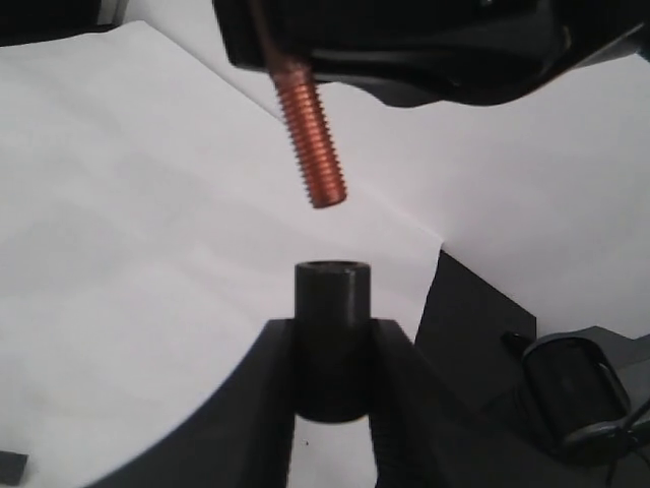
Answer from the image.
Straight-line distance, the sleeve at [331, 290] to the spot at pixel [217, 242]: 44 centimetres.
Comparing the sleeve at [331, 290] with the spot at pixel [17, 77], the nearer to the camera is the sleeve at [331, 290].
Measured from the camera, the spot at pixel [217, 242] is 53 centimetres away.
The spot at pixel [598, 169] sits 62 centimetres from the camera.
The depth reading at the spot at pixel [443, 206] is 73 centimetres.
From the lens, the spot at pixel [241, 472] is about 6 centimetres away.
